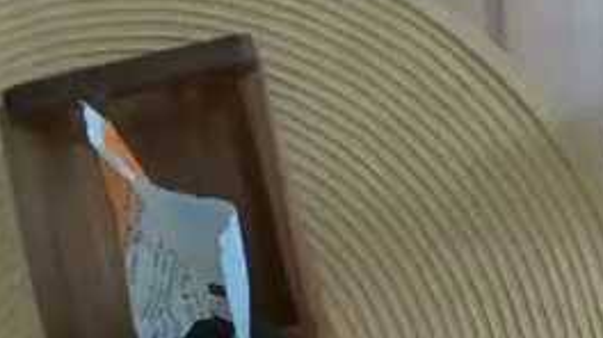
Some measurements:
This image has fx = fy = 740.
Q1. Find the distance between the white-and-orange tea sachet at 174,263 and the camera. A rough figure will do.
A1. It's about 110 mm away.

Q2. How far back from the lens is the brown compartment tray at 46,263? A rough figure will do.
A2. The depth is 200 mm.

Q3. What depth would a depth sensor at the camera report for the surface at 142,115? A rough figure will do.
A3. Maybe 210 mm.

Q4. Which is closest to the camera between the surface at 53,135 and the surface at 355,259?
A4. The surface at 53,135 is in front.

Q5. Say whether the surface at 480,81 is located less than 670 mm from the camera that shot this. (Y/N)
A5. Y.

